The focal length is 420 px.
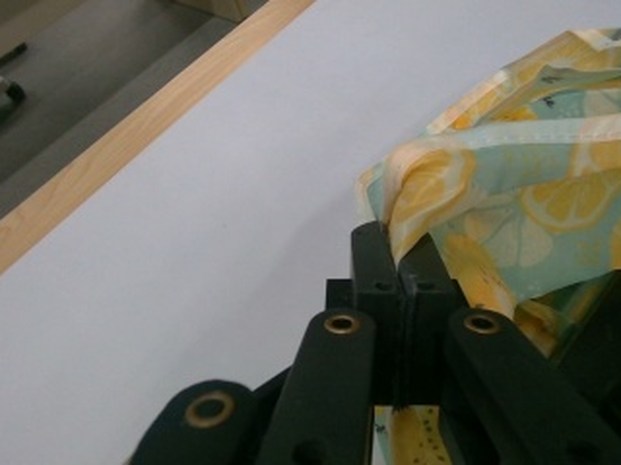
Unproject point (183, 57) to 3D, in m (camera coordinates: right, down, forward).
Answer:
(-0.428, -0.596, 1.462)

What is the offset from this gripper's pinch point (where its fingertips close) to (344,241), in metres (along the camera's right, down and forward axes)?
(0.003, -0.002, 0.151)

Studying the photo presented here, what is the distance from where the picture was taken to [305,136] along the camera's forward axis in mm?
317

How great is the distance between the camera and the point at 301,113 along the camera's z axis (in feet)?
1.088

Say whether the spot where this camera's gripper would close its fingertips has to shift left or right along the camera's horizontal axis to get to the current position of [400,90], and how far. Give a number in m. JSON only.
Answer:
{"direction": "right", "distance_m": 0.051}

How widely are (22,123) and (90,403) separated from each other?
1536mm

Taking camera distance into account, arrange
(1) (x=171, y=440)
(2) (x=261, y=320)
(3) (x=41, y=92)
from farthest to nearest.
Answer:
(3) (x=41, y=92), (2) (x=261, y=320), (1) (x=171, y=440)

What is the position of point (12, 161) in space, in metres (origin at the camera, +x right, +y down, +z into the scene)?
(-0.915, -0.219, 1.369)

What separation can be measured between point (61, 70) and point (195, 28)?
1.661 feet

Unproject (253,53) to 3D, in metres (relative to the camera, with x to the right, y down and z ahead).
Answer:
(-0.054, -0.171, 0.406)

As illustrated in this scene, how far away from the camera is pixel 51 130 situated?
4.613 feet

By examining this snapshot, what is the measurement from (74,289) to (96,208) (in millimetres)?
67

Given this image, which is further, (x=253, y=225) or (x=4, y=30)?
(x=4, y=30)

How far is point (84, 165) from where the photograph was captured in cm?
38.7

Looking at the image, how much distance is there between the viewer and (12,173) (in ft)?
4.397

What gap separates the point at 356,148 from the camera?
0.986 feet

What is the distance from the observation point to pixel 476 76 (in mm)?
311

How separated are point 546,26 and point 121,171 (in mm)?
359

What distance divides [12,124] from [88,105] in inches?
10.51

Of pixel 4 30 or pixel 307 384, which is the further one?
pixel 4 30

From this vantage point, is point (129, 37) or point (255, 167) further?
point (129, 37)

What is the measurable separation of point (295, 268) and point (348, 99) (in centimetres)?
14.8

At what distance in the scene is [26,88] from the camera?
1568 millimetres

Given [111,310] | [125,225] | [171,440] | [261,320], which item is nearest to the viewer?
[171,440]

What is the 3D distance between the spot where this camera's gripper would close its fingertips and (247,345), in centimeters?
15.1

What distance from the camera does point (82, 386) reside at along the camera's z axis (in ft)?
0.832

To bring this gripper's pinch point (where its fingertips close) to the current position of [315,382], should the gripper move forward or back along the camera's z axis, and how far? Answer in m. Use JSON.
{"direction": "back", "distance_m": 0.054}
